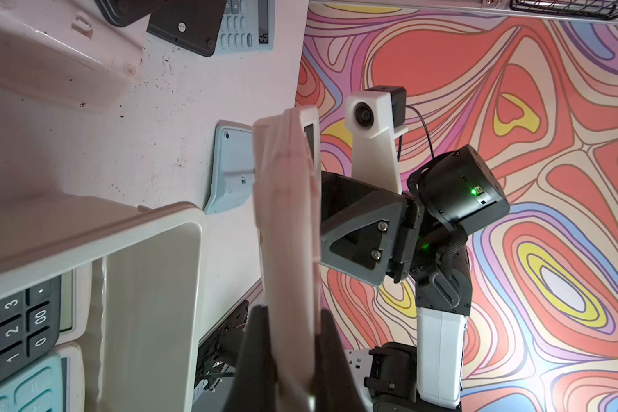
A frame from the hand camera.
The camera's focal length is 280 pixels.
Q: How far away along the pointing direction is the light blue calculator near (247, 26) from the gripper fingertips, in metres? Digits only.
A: 0.419
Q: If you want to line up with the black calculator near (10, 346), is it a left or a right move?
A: left
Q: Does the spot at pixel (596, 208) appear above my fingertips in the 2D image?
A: yep
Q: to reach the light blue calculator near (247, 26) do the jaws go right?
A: nope
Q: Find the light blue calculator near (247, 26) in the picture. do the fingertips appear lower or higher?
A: lower
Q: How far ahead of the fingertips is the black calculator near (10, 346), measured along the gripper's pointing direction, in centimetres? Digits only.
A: 6.4
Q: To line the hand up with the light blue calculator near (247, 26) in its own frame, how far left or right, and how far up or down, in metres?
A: 0.104 to the left, then 0.080 up
